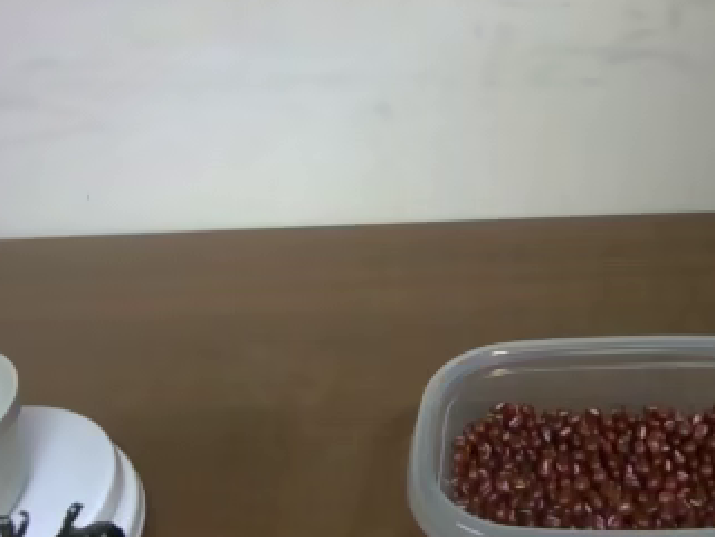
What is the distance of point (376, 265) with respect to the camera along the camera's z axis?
568mm

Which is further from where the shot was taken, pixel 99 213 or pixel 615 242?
pixel 99 213

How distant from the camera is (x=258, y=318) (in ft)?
1.703

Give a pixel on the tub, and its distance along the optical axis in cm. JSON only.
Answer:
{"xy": [644, 379], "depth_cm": 29.8}

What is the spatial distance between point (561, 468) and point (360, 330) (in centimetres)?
22.6

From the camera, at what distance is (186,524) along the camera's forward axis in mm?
350

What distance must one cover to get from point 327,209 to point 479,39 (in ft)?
0.633

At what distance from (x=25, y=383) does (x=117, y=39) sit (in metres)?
0.282

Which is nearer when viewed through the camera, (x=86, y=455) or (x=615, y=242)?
(x=86, y=455)

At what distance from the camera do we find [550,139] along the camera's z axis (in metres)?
0.584

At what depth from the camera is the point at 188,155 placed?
0.647m

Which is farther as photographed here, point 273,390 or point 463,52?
point 463,52

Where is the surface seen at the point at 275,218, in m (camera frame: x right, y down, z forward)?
(-0.067, -0.043, 0.659)

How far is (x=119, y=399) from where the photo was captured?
45.2 cm

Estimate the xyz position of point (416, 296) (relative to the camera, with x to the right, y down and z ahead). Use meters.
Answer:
(0.043, 0.020, 0.516)

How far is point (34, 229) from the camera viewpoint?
704 mm

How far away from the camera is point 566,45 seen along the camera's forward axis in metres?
0.549

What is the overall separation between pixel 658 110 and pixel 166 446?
433mm
